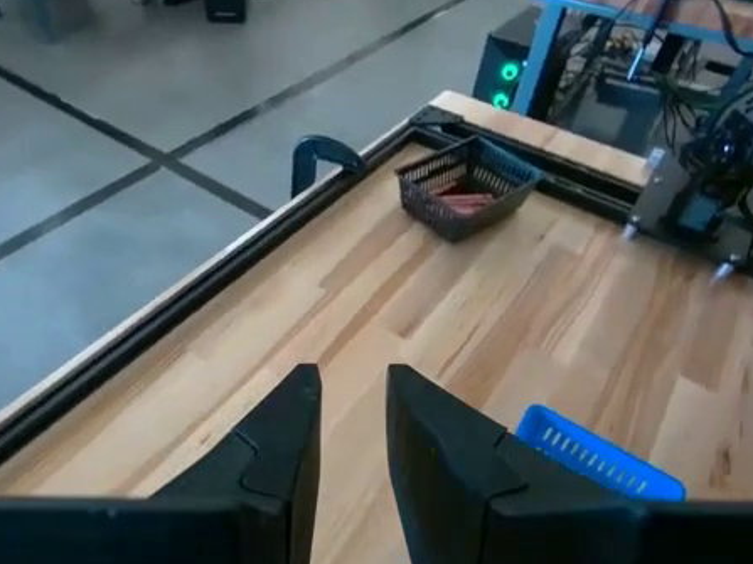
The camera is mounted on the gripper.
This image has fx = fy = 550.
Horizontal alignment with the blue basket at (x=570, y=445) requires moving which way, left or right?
right
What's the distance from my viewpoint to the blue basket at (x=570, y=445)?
16in
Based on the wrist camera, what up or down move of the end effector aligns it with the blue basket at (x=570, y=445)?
down: 8in
